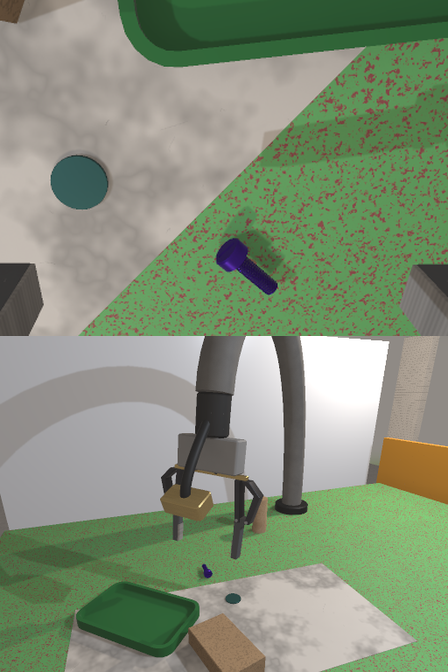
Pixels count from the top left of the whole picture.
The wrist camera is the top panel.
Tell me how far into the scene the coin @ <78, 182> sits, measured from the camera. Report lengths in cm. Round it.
16 cm
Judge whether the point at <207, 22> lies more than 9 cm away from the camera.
yes
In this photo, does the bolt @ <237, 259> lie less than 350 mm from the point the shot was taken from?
yes
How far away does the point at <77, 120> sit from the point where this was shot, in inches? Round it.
6 in
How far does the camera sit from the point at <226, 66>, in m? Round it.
0.16 m
